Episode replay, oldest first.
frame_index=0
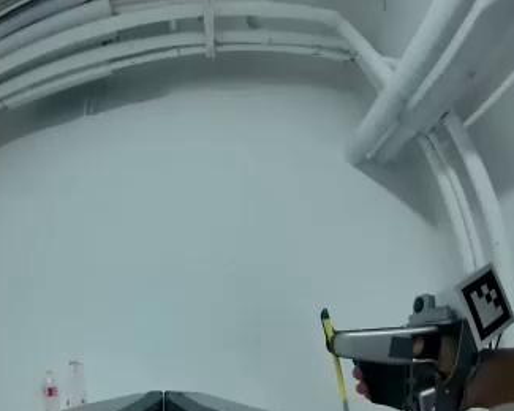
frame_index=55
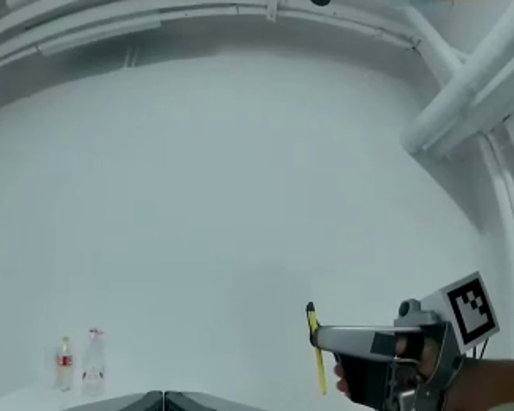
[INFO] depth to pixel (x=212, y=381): 78.0 cm.
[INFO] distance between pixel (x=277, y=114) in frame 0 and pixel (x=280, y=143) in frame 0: 25.8 cm.
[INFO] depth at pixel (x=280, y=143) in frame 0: 158.6 cm.
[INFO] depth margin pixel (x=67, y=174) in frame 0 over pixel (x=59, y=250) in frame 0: 23.8 cm.
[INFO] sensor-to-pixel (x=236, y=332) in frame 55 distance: 88.3 cm.
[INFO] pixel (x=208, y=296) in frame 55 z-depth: 92.0 cm.
